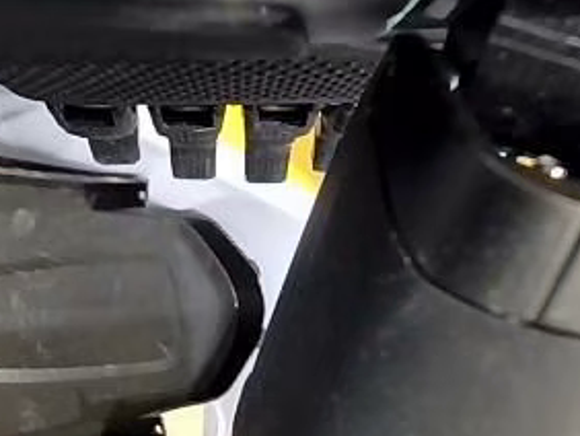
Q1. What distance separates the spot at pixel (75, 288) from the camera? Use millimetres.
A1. The depth is 342 millimetres.

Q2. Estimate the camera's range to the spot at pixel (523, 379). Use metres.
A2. Its depth is about 0.065 metres.

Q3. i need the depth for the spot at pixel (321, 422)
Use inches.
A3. Around 2.9 inches.

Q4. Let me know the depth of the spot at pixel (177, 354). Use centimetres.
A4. 42.2 centimetres, roughly.

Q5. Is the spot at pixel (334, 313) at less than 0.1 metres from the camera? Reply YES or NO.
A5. YES

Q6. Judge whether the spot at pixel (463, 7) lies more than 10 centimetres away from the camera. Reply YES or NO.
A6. NO

